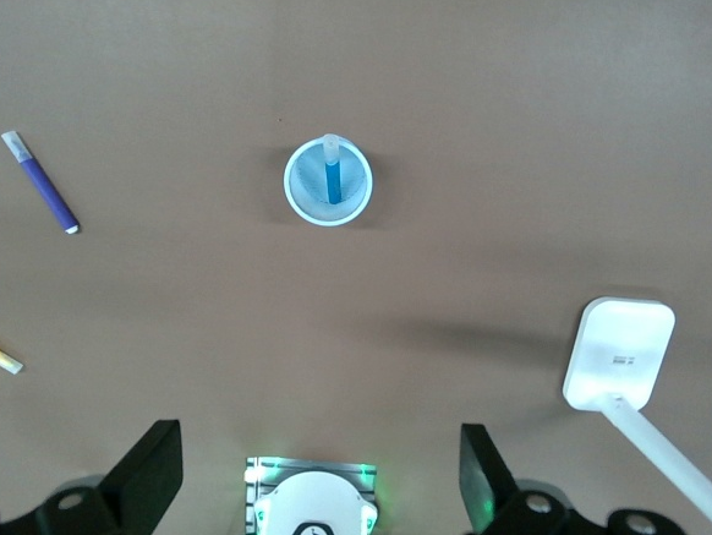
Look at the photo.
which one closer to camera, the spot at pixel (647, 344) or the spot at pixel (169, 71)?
The spot at pixel (169, 71).

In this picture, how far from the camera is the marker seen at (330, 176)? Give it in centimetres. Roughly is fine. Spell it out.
Fifty-three centimetres.

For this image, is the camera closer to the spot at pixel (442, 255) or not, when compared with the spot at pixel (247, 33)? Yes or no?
No.

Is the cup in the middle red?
No, it's light blue.

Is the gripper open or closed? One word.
Open

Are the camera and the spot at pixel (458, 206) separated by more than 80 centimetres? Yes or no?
No.

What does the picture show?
A robot gripper's view of a grey-brown surface with a round light-blue cup holding a blue marker, a purple-blue marker lying to the left, the tip of another item at the left edge, and a flat white device with a long strip or handle on the right.

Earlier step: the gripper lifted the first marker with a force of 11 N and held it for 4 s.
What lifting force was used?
The gripper lifted the first marker with a force of 11 N.

